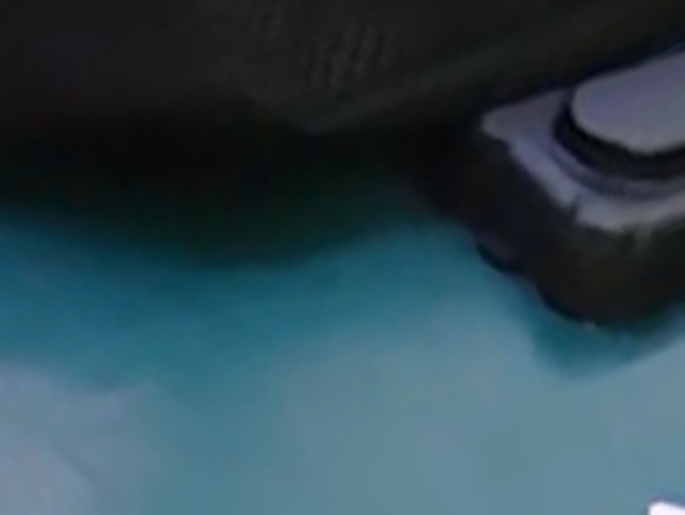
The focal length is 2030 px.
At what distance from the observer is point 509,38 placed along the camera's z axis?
40.1cm

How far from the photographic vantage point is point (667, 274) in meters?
0.38

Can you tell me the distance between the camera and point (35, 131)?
37.2 cm

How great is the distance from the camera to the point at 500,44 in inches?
15.76

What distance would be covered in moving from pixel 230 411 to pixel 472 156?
7.7 centimetres

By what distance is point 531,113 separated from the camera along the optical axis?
1.291 feet

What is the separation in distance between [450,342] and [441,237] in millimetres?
29

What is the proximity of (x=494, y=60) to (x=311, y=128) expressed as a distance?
0.04 meters

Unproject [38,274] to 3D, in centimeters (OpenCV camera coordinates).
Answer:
(-5.6, 0.3, 37.0)

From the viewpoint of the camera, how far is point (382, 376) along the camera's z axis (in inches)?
14.00

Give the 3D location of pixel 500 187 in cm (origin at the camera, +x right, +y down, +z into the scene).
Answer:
(3.0, -1.3, 38.7)

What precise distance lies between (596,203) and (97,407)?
102 millimetres

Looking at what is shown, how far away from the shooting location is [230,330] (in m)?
0.37

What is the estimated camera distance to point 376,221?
1.275 ft

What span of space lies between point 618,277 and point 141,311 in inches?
3.47

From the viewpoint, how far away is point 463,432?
1.142 feet

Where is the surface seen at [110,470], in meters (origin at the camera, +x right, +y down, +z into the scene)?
(-0.038, 0.035, 0.332)

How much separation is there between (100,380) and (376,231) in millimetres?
67
